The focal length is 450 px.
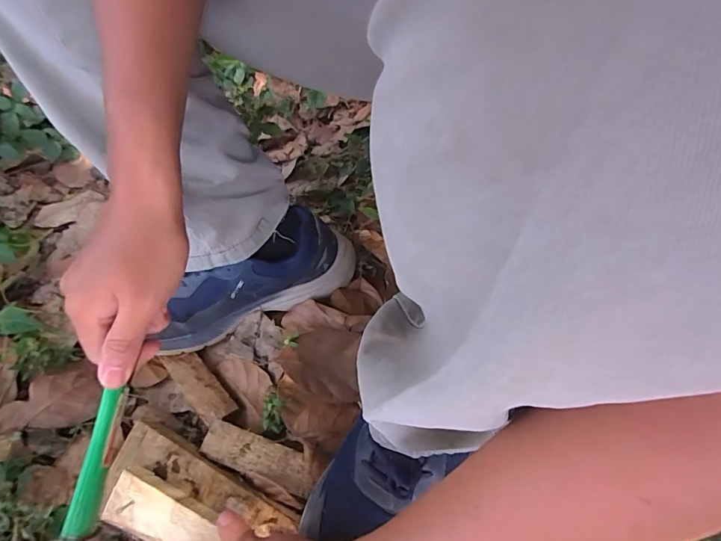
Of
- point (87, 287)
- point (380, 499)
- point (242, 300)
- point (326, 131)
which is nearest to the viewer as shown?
point (87, 287)

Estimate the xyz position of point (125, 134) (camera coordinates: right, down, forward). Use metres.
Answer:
(-0.149, -0.085, 0.276)

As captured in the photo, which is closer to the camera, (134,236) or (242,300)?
(134,236)

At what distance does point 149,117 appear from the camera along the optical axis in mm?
280

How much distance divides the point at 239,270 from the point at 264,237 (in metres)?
0.043

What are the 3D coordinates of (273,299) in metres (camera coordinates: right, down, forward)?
(-0.101, 0.033, 0.509)

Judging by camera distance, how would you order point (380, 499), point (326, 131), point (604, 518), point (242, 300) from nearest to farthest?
point (604, 518) < point (380, 499) < point (242, 300) < point (326, 131)

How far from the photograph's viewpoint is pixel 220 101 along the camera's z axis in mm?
426

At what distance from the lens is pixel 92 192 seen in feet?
2.178

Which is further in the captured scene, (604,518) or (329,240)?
(329,240)

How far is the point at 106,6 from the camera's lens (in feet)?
0.913

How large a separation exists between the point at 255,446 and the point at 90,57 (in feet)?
1.214

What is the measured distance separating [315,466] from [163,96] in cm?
32.9

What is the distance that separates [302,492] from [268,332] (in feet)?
0.603

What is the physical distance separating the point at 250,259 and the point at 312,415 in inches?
6.65

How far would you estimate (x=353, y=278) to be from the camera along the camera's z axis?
0.545 meters

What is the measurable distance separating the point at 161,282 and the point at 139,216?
4.4cm

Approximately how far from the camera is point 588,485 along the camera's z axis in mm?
197

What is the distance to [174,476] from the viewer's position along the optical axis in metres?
0.406

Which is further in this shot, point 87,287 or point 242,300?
point 242,300

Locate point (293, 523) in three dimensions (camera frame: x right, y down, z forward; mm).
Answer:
(-59, 217, 382)

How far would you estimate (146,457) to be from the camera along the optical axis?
0.414 metres

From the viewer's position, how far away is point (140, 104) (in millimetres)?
277
